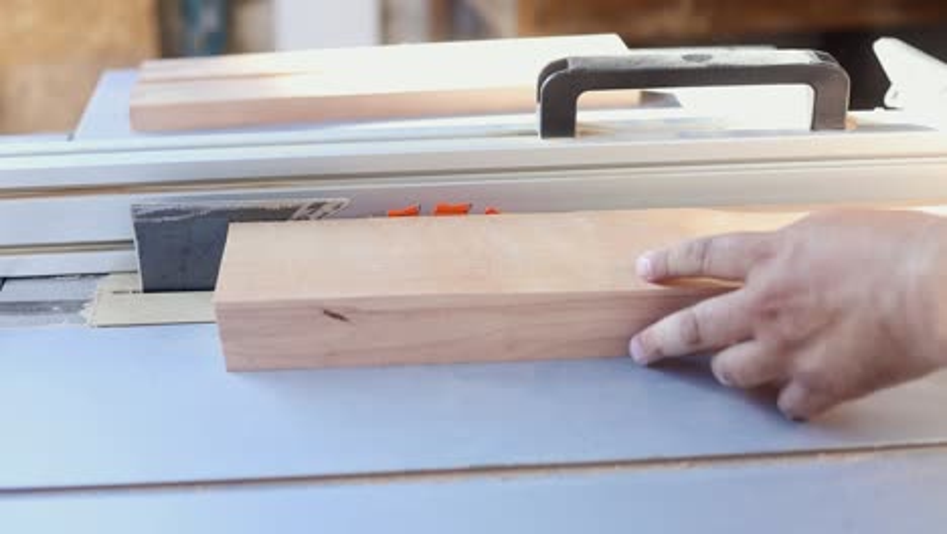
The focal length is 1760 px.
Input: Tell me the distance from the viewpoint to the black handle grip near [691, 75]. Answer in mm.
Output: Roughly 1201 mm
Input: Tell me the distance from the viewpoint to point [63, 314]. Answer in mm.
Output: Roughly 1172 mm
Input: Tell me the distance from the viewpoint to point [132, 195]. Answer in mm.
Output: Roughly 1191 mm
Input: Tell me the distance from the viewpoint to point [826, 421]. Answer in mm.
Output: Roughly 1053 mm
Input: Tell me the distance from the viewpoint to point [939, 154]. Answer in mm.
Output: Roughly 1228 mm
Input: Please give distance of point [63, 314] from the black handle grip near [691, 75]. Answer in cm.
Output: Roughly 45.1 cm
